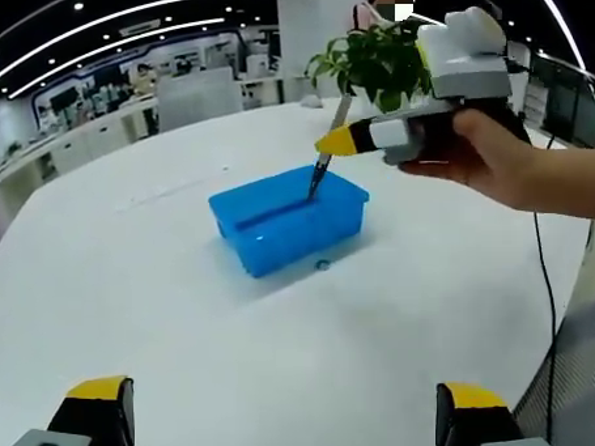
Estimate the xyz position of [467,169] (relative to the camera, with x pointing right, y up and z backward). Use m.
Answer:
(0.147, 0.049, -0.203)

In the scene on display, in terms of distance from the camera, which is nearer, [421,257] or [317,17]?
[421,257]

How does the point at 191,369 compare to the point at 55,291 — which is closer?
the point at 191,369

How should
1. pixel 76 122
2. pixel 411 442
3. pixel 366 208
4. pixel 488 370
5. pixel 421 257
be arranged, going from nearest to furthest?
pixel 411 442
pixel 488 370
pixel 421 257
pixel 366 208
pixel 76 122

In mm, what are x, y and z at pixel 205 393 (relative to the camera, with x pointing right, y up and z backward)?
(-75, -138, -186)

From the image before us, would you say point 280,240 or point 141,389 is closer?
point 141,389

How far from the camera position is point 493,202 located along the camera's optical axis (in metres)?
0.411

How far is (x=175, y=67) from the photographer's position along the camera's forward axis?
13.831 ft

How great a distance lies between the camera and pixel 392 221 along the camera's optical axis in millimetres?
369

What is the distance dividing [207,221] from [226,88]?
4.331 feet

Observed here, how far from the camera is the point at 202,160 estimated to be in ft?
2.023

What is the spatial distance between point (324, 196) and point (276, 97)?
3579mm

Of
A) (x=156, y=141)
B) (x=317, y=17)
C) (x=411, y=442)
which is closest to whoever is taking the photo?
(x=411, y=442)

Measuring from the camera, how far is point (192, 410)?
0.172 meters

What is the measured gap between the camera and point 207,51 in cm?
435.7

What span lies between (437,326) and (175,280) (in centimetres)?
28.8

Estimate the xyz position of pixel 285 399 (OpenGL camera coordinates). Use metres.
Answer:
(-0.008, -0.136, -0.182)

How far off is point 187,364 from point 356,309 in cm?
16.7

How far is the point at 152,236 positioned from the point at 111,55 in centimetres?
546.9

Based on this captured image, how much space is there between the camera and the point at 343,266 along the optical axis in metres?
0.303

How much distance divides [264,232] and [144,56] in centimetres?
546.5

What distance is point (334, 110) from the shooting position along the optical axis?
976mm

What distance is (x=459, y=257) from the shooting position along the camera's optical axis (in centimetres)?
30.3
